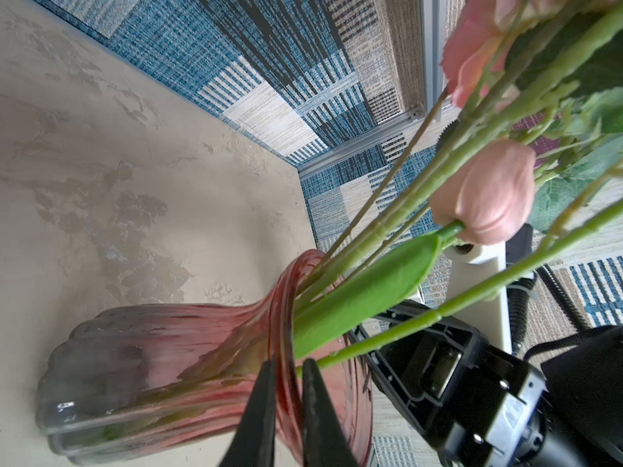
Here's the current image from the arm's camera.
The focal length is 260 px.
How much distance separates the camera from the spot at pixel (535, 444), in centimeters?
18.7 cm
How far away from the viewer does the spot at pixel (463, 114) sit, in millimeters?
101 mm
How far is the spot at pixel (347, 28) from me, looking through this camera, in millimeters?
422 mm
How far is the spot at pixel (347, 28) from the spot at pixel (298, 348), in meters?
0.477 m
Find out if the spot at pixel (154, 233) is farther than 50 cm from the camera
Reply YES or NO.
NO
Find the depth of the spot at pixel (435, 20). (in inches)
15.0 in
